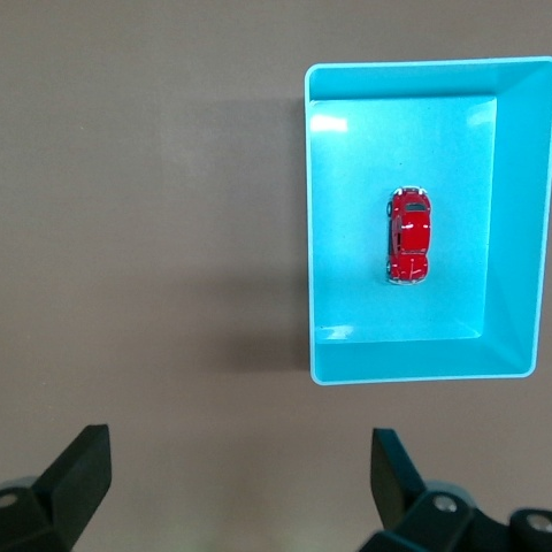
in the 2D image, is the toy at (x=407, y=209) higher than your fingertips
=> Yes.
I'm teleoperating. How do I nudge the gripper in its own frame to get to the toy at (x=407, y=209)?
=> 0.165 meters right / 0.097 meters up / 0.351 meters forward.
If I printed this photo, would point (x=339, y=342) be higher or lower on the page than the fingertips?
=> Higher.
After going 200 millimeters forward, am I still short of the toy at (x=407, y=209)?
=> yes
